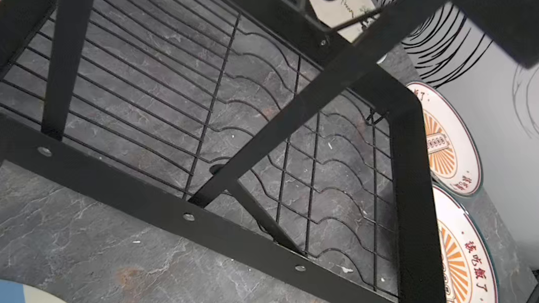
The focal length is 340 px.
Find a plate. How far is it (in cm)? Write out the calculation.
Pixel: (452, 152)
Opposite edges: (433, 88), (464, 195)
Size in pixels = √((464 - 433)² + (195 - 88)²) = 111 px
Actual size ≈ 18.8 cm
Depth = focal length · actual size / size in pixels = 340 · 18.8 / 111 = 57.6 cm
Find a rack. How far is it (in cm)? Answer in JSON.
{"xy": [177, 92], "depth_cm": 32.1}
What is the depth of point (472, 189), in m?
0.546
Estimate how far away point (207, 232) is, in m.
0.252
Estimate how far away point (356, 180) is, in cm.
40.5
